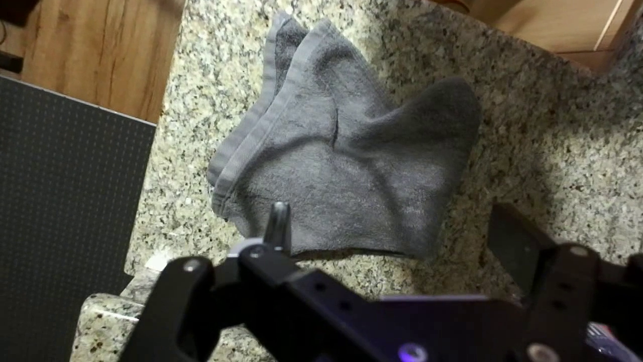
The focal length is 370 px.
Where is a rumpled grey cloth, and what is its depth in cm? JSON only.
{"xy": [331, 176], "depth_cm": 51.8}
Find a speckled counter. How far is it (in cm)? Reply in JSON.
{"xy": [572, 166], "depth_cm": 53.3}
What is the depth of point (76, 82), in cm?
129.8
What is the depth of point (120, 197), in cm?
138.7
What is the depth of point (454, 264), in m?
0.571
